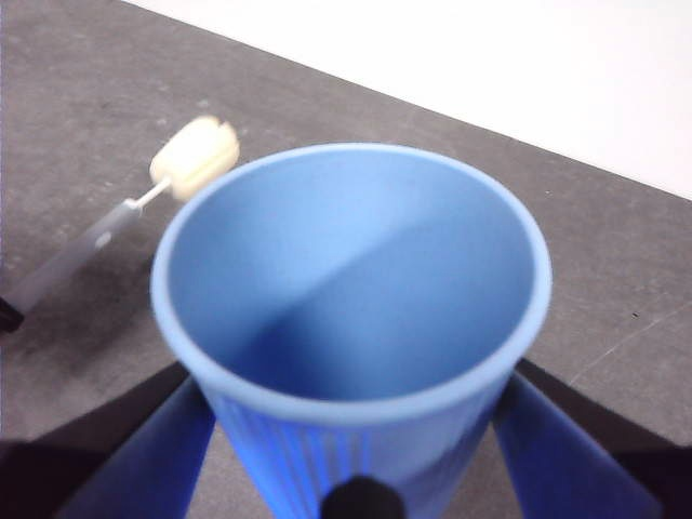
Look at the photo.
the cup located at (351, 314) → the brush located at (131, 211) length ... 31 cm
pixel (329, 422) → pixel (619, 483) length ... 5 cm
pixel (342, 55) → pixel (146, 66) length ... 29 cm
